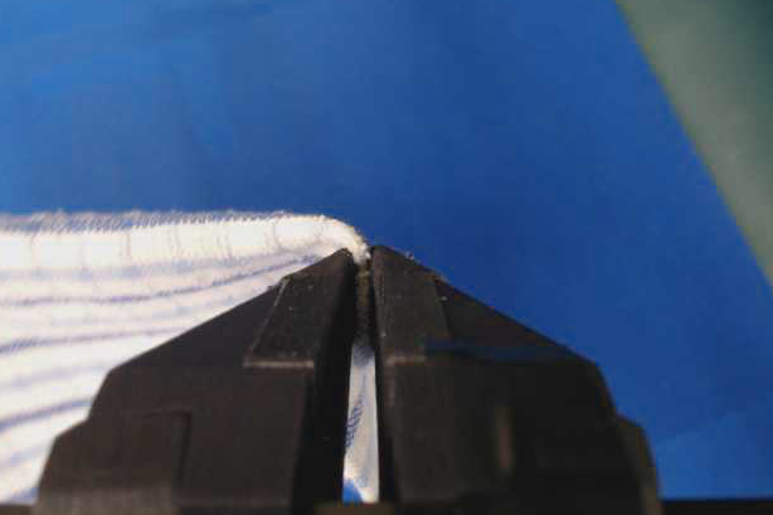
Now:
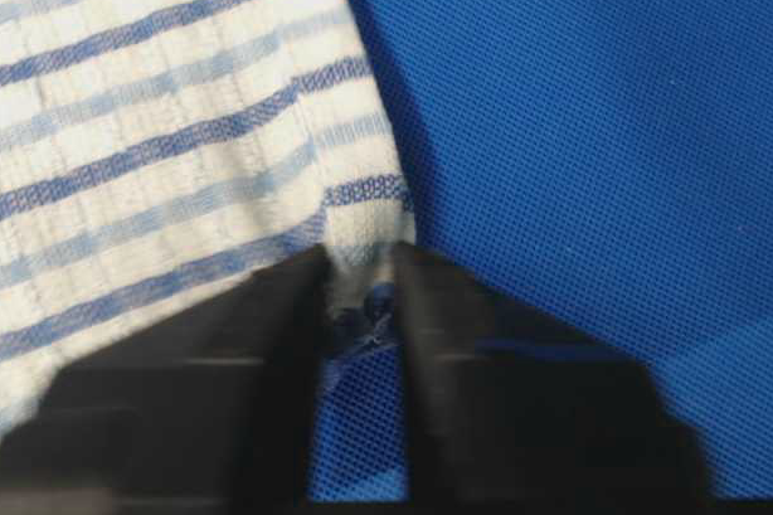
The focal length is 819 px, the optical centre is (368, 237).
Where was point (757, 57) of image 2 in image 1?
[675, 290]
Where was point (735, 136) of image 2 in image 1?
[665, 333]
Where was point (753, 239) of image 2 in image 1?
[677, 390]
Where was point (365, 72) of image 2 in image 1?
hidden
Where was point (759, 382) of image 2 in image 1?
[683, 468]
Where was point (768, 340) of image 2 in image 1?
[688, 445]
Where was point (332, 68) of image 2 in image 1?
hidden
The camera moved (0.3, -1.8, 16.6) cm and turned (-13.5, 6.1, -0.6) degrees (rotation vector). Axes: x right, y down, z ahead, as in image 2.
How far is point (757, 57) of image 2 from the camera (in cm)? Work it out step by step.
Same point in image 1: (675, 290)
Lens distortion: small
With the camera's turn undone = (675, 290) rotated by (13.5, -6.1, 0.6) degrees = (582, 100)
Parallax in x = 582 − 757 = -175 px
Pixels from centre = 582 − 368 = 214 px
Depth = (focal length × move right − pixels from centre × move ahead) / parallax = (819 × 0.3 − 214 × 16.6) / (-175) = (245.7 − 3552.4) / (-175) = -3306.7 / (-175) = 18.9 cm
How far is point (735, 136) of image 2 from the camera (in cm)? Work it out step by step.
Same point in image 1: (665, 333)
Lens distortion: small
With the camera's turn undone = (665, 333) rotated by (13.5, -6.1, 0.6) degrees = (569, 142)
Parallax in x = 569 − 735 = -166 px
Pixels from centre = 569 − 368 = 201 px
Depth = (focal length × move right − pixels from centre × move ahead) / parallax = (819 × 0.3 − 201 × 16.6) / (-166) = (245.7 − 3336.6) / (-166) = -3090.9 / (-166) = 18.6 cm
